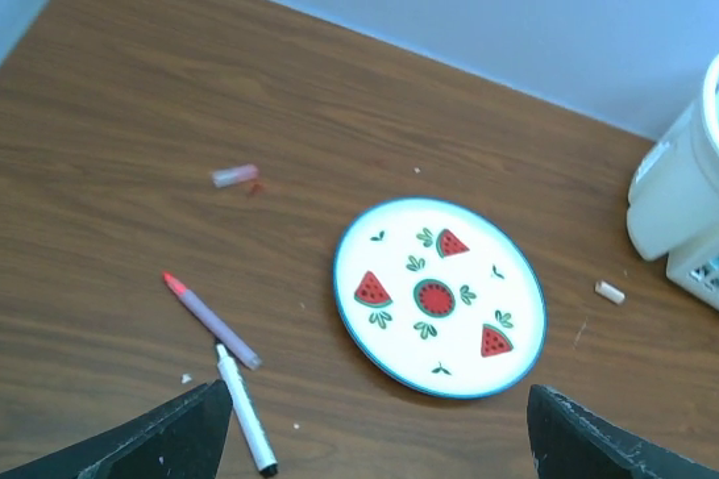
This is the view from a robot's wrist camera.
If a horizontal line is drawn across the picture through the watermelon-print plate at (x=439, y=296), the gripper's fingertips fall below it.
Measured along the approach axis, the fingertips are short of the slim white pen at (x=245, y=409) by 114 millimetres.
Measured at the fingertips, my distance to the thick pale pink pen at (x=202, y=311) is 284 millimetres.
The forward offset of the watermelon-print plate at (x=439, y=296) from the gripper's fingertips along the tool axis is 247 millimetres.
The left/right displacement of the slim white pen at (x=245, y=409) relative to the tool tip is 105 millimetres to the left.
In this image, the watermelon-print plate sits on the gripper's right.
